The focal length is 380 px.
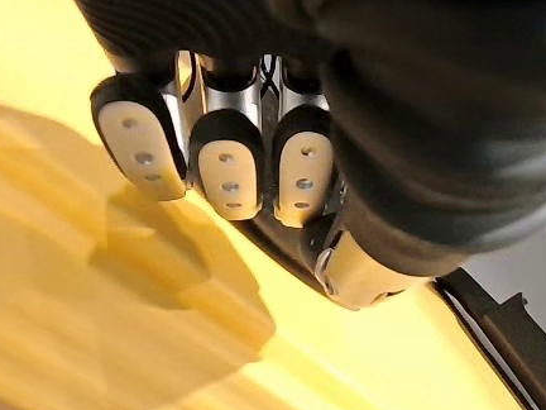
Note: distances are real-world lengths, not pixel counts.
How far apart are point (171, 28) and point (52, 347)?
7.8cm

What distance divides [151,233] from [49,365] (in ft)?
0.132

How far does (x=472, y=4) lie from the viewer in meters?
0.045

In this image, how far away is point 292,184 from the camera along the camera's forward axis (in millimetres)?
114

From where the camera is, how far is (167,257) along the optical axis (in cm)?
10.7

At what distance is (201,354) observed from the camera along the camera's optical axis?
9.9cm

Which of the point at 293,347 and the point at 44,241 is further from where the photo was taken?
the point at 293,347

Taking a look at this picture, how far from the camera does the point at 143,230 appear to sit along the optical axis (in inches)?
4.20

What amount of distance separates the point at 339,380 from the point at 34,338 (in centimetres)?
9.0

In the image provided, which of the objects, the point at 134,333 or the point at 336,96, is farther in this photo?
the point at 134,333

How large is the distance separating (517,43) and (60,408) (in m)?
0.116

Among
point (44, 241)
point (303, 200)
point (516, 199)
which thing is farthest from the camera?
point (303, 200)

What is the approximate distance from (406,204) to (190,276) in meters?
0.066

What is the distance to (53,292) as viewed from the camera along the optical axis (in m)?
0.090

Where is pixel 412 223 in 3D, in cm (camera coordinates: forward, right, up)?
(7.0, 2.6, -0.3)

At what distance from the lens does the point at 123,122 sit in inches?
3.87

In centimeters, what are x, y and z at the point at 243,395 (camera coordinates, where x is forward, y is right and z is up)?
(10.2, -0.8, -5.2)

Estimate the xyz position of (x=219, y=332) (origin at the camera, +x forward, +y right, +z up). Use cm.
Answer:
(10.5, -1.5, -3.6)

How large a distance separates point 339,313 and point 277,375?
6.5cm

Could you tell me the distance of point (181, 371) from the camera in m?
0.098

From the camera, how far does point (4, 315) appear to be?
0.088 m

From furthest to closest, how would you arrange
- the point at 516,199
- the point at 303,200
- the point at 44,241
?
the point at 303,200, the point at 44,241, the point at 516,199
